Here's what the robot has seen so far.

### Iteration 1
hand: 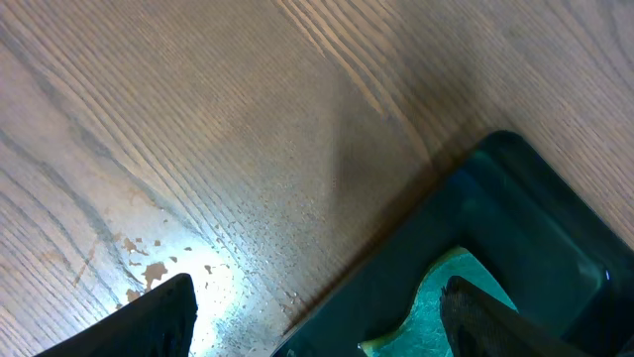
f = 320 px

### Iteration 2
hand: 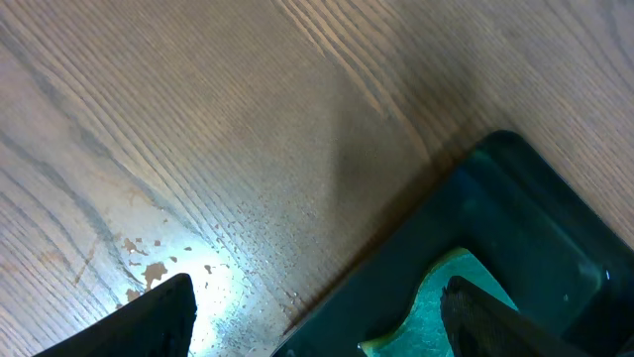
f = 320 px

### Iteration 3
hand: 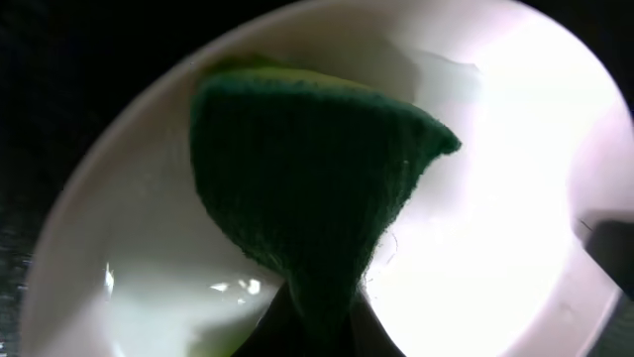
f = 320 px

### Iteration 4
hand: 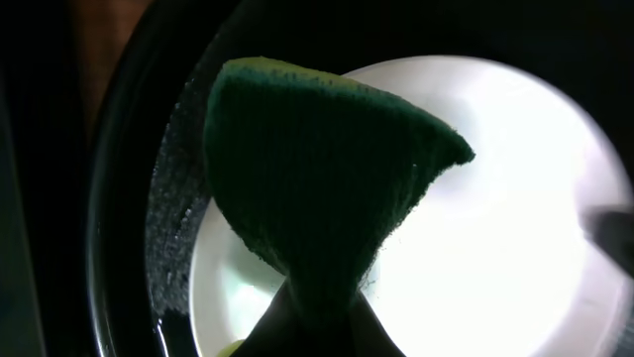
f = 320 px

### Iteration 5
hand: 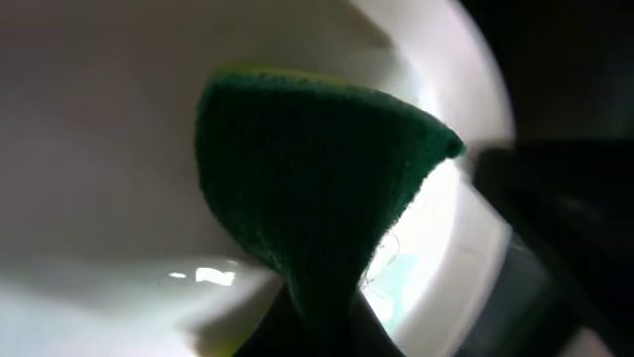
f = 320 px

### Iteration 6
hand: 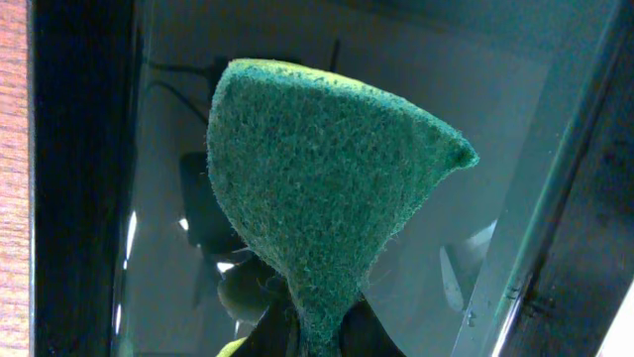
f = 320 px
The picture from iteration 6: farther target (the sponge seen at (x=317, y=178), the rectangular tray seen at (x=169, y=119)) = rectangular tray
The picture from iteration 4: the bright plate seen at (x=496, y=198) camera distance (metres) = 0.155
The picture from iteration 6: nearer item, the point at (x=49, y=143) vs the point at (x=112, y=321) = point at (x=49, y=143)
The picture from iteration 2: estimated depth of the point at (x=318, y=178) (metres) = 0.277
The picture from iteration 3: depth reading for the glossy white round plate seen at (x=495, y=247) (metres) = 0.119
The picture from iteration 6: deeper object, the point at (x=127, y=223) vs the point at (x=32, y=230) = point at (x=127, y=223)
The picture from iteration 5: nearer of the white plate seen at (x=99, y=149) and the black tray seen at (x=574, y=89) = white plate
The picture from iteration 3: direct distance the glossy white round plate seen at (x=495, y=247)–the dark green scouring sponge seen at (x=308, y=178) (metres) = 0.086
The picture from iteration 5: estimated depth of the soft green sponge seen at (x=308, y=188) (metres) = 0.075
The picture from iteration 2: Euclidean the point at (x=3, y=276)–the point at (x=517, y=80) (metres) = 0.468
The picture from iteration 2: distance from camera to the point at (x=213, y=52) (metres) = 0.279
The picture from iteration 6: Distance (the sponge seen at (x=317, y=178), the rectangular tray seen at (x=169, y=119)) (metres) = 0.062
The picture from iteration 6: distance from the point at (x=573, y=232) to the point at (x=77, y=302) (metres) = 0.183
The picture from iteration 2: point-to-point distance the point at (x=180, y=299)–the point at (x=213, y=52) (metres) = 0.247
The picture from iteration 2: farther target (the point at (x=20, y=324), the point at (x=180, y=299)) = point at (x=20, y=324)
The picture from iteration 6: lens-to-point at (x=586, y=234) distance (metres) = 0.130
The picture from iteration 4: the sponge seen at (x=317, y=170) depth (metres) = 0.077
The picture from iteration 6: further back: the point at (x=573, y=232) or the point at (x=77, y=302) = point at (x=573, y=232)
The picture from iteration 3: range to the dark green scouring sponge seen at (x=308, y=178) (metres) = 0.072
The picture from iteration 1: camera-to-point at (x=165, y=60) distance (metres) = 0.275
